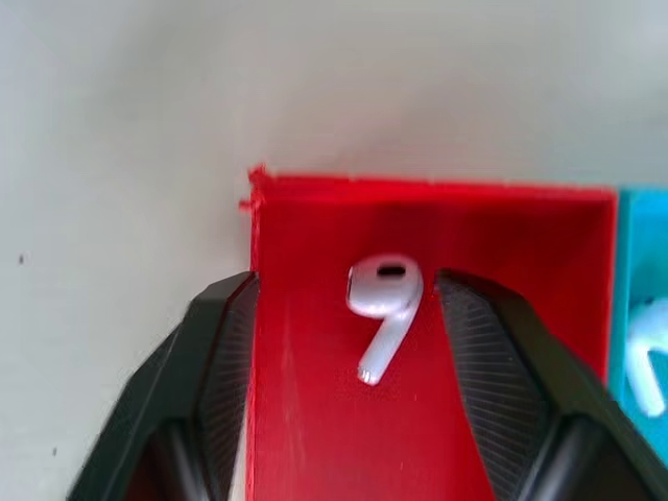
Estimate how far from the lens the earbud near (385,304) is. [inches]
About 4.3 in
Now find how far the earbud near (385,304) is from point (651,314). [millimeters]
About 85 mm
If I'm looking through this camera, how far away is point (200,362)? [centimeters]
About 6.4 cm
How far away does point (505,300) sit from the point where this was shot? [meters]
About 0.076 m
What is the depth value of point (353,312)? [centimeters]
About 11.7 cm
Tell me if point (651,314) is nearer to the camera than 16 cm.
Yep
